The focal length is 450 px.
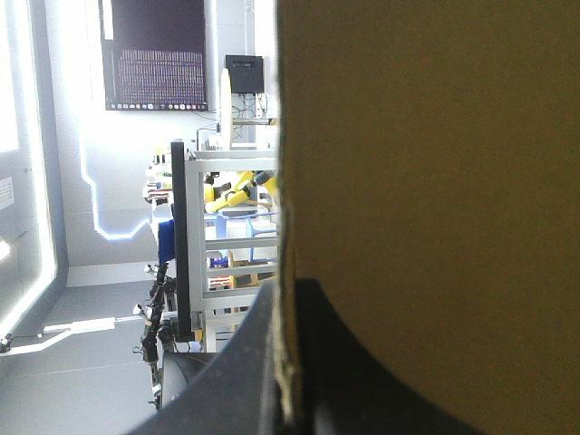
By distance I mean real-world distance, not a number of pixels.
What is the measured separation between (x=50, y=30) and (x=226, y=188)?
2.52 m

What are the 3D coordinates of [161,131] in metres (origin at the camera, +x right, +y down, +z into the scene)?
(-1.313, -0.669, 4.734)

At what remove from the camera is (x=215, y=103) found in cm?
477.3

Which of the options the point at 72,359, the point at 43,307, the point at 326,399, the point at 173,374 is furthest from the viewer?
the point at 43,307

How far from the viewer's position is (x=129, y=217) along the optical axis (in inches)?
190.73

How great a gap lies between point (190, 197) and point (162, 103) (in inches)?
130.09

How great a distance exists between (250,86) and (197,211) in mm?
3070

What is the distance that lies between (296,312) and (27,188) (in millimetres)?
4763

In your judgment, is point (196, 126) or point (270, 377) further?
point (196, 126)

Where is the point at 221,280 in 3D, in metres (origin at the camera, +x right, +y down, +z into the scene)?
(-0.331, 0.436, 2.290)

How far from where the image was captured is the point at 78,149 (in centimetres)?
460.0

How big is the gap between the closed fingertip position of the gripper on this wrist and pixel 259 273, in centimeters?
224.2

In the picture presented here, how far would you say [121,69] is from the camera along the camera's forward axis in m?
4.52

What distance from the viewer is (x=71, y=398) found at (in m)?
3.38

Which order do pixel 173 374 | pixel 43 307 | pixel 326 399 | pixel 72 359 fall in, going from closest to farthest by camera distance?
pixel 326 399
pixel 173 374
pixel 72 359
pixel 43 307

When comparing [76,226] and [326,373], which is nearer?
[326,373]

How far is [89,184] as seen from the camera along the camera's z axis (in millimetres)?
4694

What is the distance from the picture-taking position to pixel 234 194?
132.74 inches

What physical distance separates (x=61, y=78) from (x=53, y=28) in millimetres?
459

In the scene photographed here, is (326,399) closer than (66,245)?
Yes

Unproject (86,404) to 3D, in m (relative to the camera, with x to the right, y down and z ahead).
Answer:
(-1.471, 1.544, 3.335)

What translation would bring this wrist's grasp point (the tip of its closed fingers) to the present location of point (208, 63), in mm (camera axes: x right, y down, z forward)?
(-807, -1398, 4548)

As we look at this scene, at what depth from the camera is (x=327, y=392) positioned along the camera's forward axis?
0.226 ft

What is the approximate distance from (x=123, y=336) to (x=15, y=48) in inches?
107.64

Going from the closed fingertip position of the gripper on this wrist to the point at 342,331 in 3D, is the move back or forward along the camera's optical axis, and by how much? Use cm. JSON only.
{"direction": "back", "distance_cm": 3.1}

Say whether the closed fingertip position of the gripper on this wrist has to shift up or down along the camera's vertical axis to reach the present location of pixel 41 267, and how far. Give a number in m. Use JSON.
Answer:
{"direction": "down", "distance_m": 0.675}

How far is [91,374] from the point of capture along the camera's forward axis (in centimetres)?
361.8
